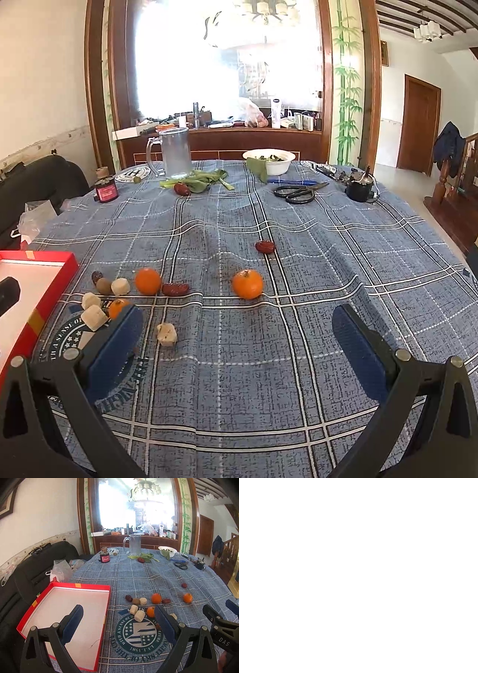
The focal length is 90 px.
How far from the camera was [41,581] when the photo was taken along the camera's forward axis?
0.75 m

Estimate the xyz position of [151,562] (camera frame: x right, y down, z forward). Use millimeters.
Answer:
(196, -101, 516)

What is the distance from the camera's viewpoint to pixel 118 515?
113.3cm

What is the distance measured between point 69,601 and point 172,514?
4.538 feet

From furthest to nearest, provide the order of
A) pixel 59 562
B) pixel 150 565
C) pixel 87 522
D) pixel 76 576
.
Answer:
pixel 87 522 > pixel 59 562 > pixel 150 565 > pixel 76 576

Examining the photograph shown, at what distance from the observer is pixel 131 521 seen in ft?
3.65

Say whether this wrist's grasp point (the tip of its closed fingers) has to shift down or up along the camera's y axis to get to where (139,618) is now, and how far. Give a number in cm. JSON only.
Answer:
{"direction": "down", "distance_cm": 5.9}

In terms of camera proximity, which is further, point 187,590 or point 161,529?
point 161,529

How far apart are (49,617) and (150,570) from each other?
432 mm

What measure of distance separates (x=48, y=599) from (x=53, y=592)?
4.5 centimetres

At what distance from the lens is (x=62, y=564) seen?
28.65 inches

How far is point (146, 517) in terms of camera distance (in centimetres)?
98.1

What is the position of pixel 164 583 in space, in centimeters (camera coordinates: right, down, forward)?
(18.0, 1.7, 32.9)

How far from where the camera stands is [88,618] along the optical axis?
0.730 feet

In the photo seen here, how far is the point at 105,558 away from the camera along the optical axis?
525 millimetres

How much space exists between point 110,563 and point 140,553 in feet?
0.73

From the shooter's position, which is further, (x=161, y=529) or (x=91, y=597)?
(x=161, y=529)

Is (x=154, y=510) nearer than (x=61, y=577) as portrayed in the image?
No

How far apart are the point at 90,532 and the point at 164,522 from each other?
3.854ft

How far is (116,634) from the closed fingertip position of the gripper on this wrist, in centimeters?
11.0

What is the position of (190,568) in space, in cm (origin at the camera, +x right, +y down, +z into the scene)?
(44.9, -7.2, 44.5)

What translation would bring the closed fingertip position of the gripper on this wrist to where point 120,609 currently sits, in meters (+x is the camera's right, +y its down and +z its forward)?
(0.006, 0.049, 0.125)

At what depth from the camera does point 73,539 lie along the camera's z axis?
1413mm

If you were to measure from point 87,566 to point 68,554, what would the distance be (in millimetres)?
889

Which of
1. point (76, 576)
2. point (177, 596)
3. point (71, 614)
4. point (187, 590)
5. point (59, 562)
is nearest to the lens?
point (71, 614)

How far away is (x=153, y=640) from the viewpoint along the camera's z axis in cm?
16.4

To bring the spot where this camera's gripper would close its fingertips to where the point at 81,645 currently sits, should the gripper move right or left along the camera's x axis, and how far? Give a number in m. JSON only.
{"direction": "left", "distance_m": 0.080}
